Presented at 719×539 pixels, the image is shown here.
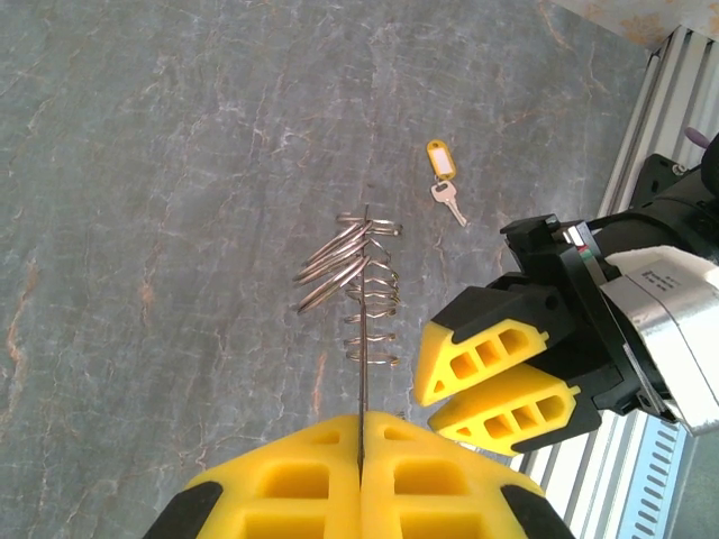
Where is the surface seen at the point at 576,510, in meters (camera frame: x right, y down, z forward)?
(0.200, 0.215, 0.392)

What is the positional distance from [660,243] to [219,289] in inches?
13.24

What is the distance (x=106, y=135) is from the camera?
1.428 feet

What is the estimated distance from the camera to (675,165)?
50.5 centimetres

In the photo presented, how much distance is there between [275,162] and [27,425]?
1.034ft

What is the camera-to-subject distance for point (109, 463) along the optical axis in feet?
1.168

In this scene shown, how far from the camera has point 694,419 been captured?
0.415 ft

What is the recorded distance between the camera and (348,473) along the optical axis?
0.068 meters

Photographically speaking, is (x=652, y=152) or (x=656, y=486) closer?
(x=656, y=486)

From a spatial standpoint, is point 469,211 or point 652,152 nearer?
point 469,211

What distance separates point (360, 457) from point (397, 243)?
1.235 ft

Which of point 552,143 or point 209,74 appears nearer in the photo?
point 209,74

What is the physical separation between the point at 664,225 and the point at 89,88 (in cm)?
50.9

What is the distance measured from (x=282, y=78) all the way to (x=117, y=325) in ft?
0.997

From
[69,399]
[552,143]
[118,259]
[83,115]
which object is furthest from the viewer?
[552,143]

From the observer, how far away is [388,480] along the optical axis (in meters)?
0.067

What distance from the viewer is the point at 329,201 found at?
1.463 feet

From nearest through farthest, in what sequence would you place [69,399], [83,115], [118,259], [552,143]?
[69,399]
[118,259]
[83,115]
[552,143]

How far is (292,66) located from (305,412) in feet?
1.195

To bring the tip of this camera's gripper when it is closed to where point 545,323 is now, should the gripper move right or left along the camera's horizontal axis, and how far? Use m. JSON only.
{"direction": "right", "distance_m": 0.078}

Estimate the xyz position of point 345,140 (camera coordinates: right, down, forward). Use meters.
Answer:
(-0.009, -0.137, 0.468)

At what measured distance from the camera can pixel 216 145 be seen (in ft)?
1.467

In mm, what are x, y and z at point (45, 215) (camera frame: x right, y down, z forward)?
(-286, -51, 406)

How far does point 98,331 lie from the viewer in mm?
383

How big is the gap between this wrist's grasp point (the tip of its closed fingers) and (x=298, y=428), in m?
0.310

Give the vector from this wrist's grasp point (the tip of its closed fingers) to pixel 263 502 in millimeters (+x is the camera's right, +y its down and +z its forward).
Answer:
(-13, -3, -34)

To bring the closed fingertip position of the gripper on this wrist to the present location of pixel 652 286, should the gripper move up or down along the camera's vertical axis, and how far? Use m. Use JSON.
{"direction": "up", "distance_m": 0.029}
